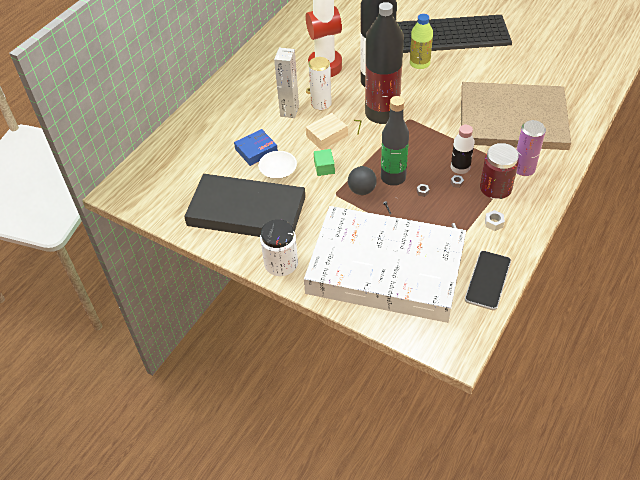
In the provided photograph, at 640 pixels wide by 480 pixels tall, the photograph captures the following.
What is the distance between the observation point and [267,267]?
161.1cm

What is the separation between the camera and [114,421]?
232.0cm

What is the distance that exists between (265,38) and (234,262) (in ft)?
2.619

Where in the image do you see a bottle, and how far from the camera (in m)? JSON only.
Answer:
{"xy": [462, 150], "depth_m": 1.733}

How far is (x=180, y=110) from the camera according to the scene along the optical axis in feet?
6.474

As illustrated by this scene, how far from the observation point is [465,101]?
191.5cm

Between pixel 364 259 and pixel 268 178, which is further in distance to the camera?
pixel 268 178

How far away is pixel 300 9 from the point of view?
223.6 centimetres

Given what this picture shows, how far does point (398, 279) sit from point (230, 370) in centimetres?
103.8

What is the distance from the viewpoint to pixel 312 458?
7.289 feet

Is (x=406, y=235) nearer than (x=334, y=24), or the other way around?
(x=406, y=235)

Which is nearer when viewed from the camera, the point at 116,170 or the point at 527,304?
the point at 116,170

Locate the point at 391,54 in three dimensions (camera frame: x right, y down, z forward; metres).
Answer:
(0.164, -0.426, 1.749)

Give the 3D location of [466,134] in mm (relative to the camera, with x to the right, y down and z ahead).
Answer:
(328, -236, 1704)

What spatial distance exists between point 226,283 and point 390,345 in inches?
47.78

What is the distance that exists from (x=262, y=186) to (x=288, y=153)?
0.128 meters

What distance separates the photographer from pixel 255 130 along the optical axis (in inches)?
75.36

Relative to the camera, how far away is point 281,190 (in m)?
1.734
